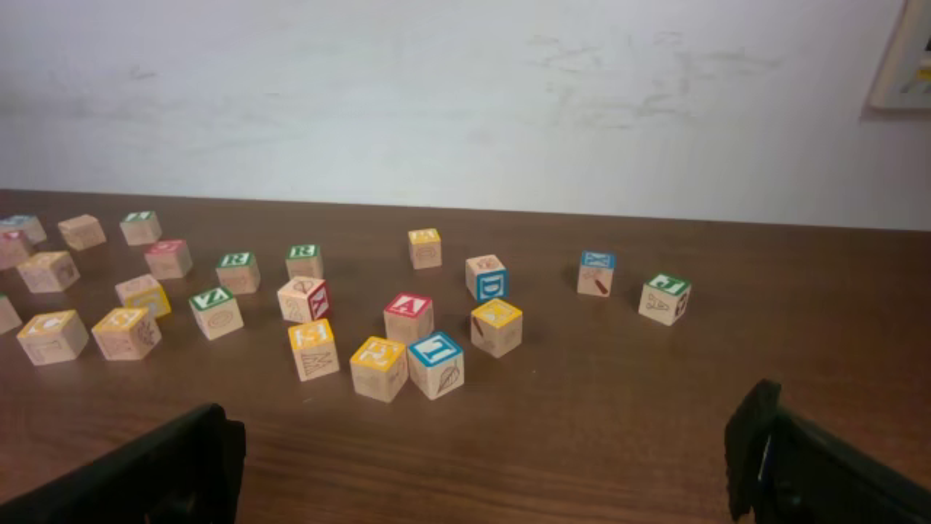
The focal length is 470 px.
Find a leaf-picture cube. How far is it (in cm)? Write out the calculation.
Location: (434, 354)
Opposite edges: (425, 339), (449, 391)
Size in pixels = √((449 - 425)² + (391 - 339)²) = 57 px
True size ≈ 4.1 cm
Depth = focal length × true size / size in pixels = 470 × 4.1 / 57 = 33.8 cm
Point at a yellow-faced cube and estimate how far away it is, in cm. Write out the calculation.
Location: (53, 335)
Opposite edges: (48, 313), (57, 361)
Size in pixels = √((57 - 48)² + (361 - 313)²) = 49 px
True size ≈ 4.1 cm
Depth = focal length × true size / size in pixels = 470 × 4.1 / 49 = 39.3 cm
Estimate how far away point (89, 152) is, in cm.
70.0
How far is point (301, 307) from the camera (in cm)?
41.4
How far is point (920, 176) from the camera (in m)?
0.544
